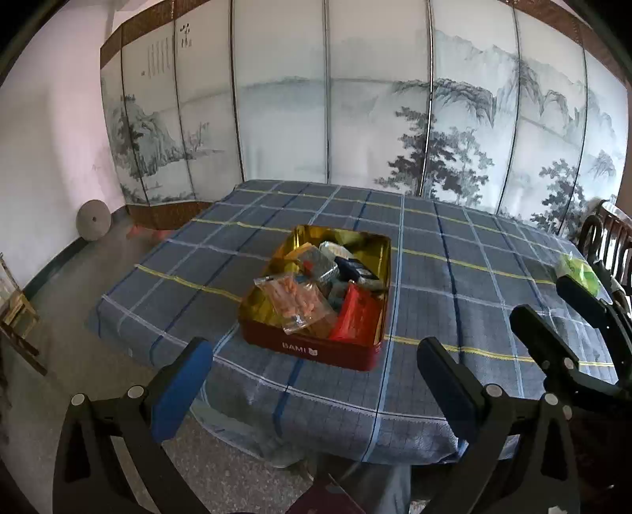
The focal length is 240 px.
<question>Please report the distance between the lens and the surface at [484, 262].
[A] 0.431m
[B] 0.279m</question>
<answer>A</answer>
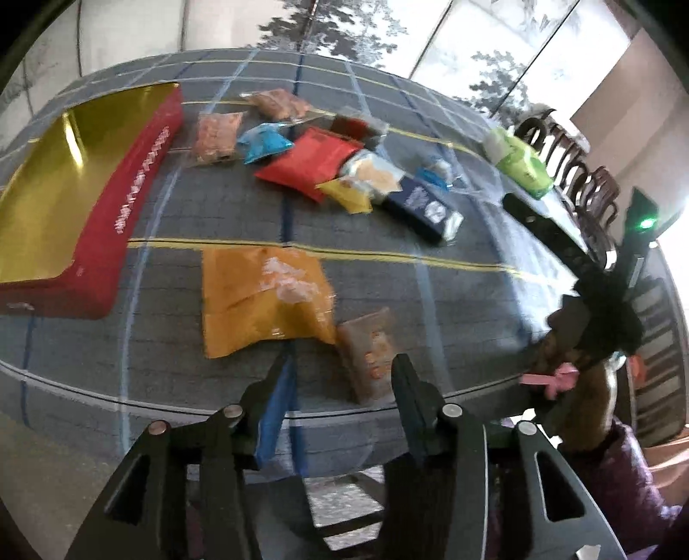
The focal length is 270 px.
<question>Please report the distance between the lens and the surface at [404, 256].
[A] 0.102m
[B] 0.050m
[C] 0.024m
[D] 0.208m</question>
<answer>D</answer>
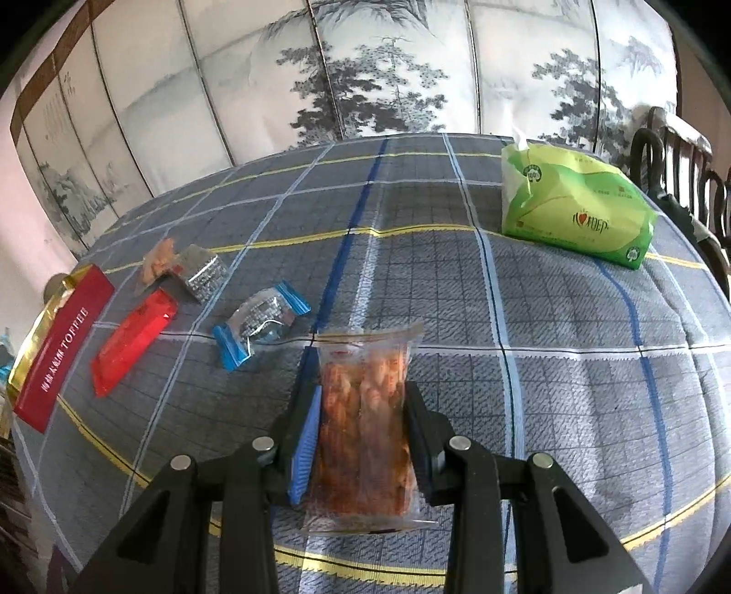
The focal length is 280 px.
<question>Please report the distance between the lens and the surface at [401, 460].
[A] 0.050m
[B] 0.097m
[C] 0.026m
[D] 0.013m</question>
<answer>B</answer>
